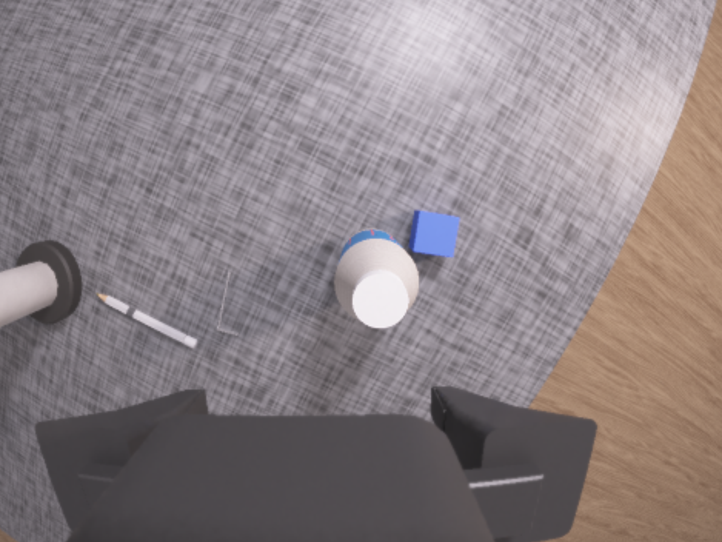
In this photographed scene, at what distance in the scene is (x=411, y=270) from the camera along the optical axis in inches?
10.69

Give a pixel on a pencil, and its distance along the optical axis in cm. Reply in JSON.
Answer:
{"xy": [150, 321], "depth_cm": 39.4}

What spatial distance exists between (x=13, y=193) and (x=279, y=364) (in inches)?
14.39

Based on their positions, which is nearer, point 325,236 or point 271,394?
point 325,236

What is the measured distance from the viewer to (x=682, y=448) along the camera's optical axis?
111.3 cm

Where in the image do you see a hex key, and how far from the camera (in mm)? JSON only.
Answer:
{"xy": [222, 308], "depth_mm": 398}

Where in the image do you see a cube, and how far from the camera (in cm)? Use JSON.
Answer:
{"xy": [433, 233], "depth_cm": 35.6}

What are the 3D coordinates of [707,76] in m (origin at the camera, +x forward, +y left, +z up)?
(0.913, -1.014, 0.607)

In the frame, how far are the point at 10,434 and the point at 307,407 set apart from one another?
0.437 metres

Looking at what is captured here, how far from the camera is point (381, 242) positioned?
275mm

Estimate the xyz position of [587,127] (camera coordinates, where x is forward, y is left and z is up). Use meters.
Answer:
(0.373, -0.220, 0.145)

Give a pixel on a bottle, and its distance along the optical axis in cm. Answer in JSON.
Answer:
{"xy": [377, 287], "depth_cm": 23.1}

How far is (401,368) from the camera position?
1.351 ft

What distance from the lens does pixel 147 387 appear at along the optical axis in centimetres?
41.5

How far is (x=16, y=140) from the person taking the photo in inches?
14.46

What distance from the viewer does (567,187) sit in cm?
38.3

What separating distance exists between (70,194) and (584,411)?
1.264m

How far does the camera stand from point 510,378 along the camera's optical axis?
1.360 ft

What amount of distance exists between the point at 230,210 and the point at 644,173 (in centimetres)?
41.5
